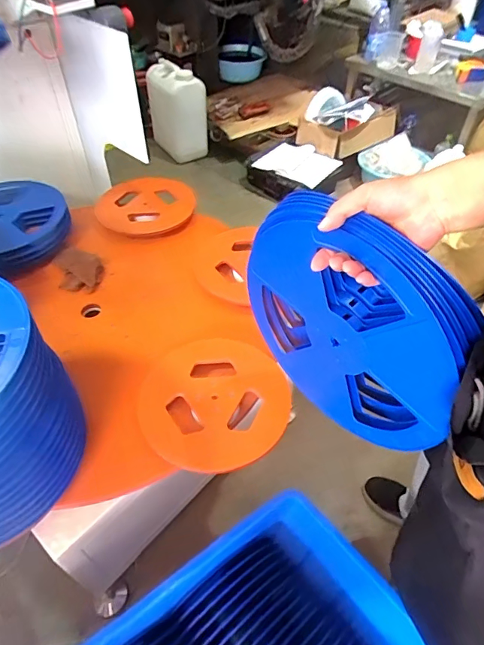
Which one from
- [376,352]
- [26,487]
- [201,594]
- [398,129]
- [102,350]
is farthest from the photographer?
[398,129]

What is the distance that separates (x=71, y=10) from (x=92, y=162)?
0.53 m

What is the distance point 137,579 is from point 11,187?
1.08 meters

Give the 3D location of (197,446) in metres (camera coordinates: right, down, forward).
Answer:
(-0.074, 0.206, 0.726)

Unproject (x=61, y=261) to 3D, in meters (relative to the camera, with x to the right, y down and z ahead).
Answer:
(-0.441, -0.147, 1.064)

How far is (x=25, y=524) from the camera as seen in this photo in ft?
2.17

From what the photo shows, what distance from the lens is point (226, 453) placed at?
719 millimetres

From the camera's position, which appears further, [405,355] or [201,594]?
[201,594]

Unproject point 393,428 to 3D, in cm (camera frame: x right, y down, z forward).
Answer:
(19.3, 13.5, 55.6)

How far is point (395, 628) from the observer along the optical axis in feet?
2.44

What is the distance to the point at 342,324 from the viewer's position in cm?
52.0

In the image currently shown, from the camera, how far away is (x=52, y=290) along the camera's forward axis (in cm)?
103.4

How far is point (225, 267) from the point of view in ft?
3.47

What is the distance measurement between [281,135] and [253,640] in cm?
226.9

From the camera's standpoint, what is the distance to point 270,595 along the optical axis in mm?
762

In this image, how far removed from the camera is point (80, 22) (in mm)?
1026

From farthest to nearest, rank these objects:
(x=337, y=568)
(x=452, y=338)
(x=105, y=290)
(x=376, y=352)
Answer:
(x=105, y=290) > (x=337, y=568) > (x=376, y=352) > (x=452, y=338)

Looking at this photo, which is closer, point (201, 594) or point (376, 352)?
point (376, 352)

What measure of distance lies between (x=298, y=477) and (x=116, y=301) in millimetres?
685

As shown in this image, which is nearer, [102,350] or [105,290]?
[102,350]

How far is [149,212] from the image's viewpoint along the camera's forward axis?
119.7 cm

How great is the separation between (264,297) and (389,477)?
85.3cm

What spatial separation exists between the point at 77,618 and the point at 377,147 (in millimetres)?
2263
